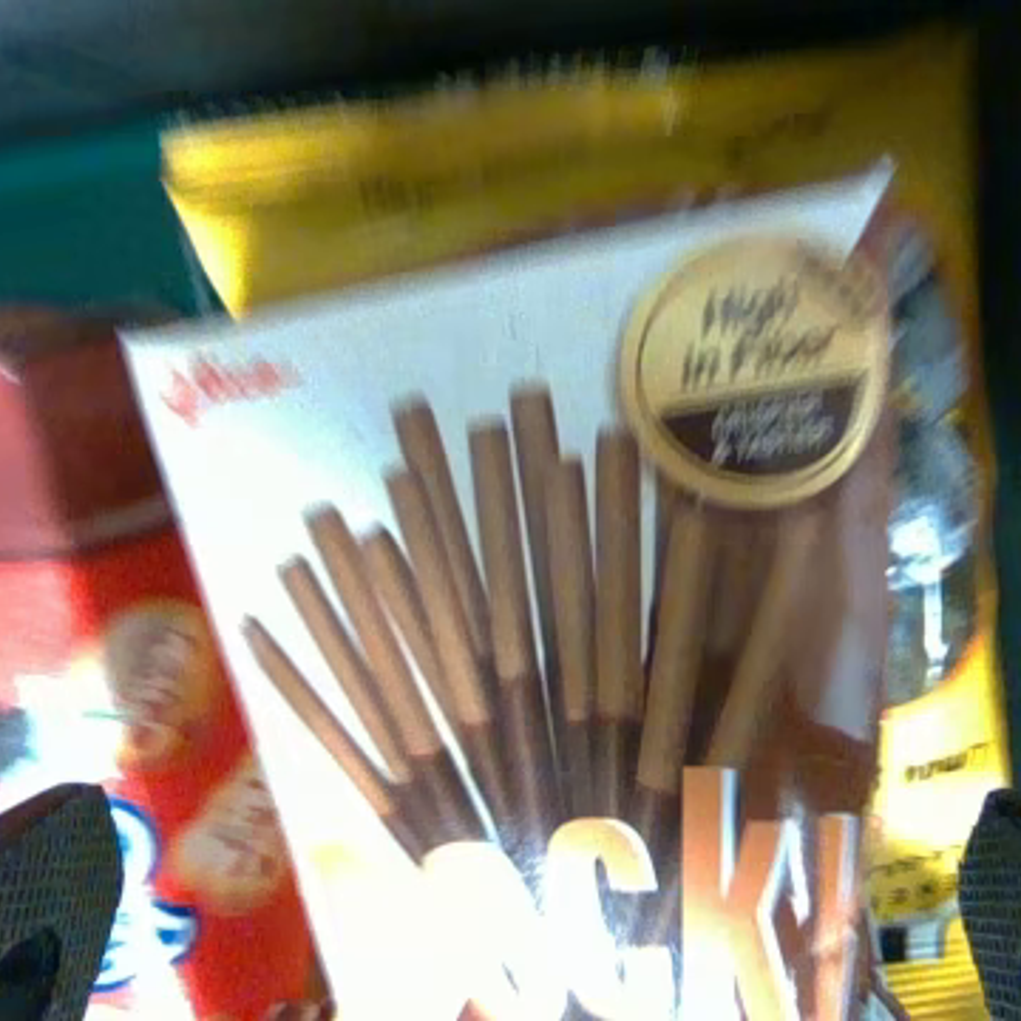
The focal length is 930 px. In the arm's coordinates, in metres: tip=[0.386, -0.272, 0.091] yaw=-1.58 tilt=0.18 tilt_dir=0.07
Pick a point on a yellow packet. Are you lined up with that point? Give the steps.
Yellow packet: pixel (333, 197)
Spot straight below the gripper: (523, 796)
Offset right in the picture ≈ -0.025 m
Offset up in the picture ≈ 0.065 m
Picture right, in the arm's axes = (cos(yaw), sin(yaw)) = (cos(-1.58), sin(-1.58)) = (-0.009, -1.000)
Picture up, in the arm's axes = (-sin(yaw), cos(yaw)) = (1.000, -0.009)
Move = offset right · picture right + offset up · picture up = -0.025 · (-0.009, -1.000) + 0.065 · (1.000, -0.009) = (0.065, 0.024) m
Target = tip + move = (0.386, -0.272) + (0.065, 0.024) = (0.451, -0.248) m
Distance to move = √(0.065² + 0.024²) = 0.069 m
Lined up (within 0.02 m)? 0.069 ≥ 0.02, so no
